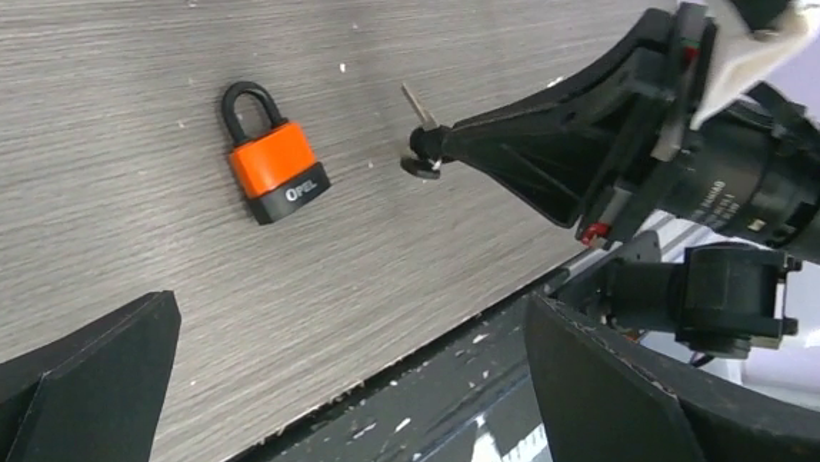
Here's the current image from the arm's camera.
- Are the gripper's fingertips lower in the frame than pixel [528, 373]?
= no
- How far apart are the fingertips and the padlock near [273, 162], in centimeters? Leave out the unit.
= 18.4
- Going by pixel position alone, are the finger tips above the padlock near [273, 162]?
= no
